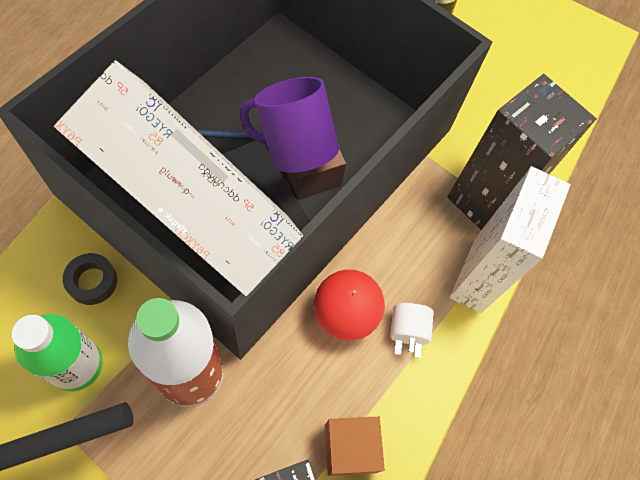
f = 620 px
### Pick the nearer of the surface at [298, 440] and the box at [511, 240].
the box at [511, 240]

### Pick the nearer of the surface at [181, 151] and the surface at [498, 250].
the surface at [181, 151]

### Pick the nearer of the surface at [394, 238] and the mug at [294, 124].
the mug at [294, 124]

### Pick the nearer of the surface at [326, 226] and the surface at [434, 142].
the surface at [326, 226]

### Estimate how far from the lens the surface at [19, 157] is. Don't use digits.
one hundred forty-eight centimetres

